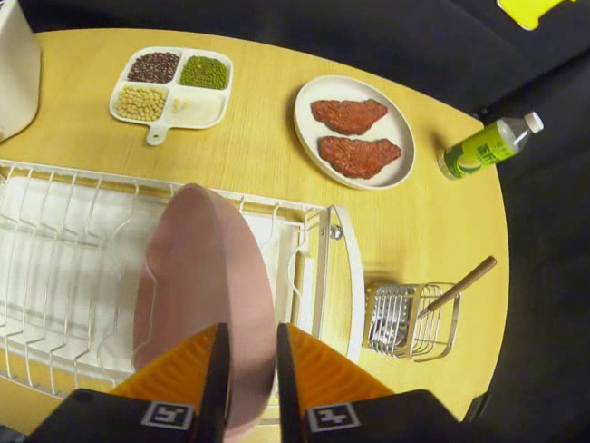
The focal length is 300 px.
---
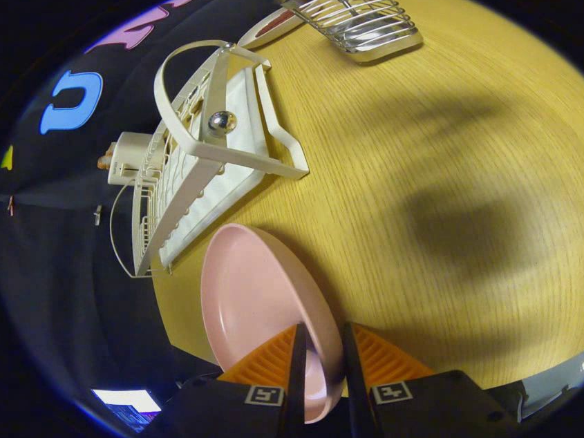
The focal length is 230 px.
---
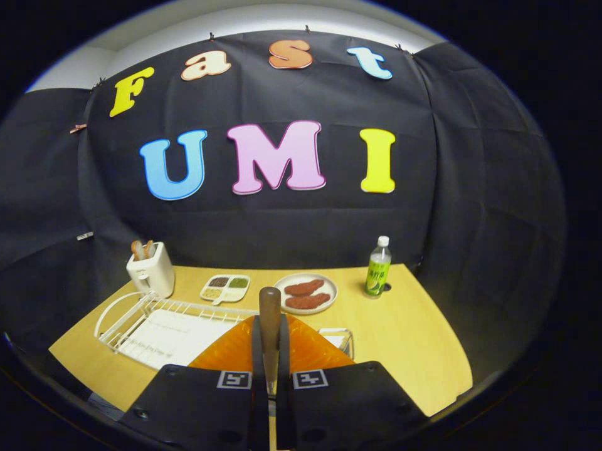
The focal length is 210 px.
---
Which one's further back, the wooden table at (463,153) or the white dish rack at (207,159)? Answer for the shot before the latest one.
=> the white dish rack
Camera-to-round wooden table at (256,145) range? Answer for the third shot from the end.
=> 36.2 cm
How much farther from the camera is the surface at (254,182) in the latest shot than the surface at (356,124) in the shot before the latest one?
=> 60.2 cm
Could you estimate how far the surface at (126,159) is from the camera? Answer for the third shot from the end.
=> 29.7 cm
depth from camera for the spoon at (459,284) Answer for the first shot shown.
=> 28.4 cm
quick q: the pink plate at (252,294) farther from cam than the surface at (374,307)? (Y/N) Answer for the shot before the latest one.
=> Y
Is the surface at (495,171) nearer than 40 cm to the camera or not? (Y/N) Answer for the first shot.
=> N
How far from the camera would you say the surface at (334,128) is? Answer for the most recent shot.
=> 69.7 cm
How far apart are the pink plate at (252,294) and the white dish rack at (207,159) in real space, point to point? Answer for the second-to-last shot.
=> 13.5 cm
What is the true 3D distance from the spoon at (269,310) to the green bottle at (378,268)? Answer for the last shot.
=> 48.3 cm
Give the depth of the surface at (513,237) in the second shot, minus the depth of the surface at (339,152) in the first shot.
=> -31.6 cm
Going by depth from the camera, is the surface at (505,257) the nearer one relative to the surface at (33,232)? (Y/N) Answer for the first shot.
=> N
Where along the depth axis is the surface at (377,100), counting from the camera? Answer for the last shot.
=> 66.3 cm
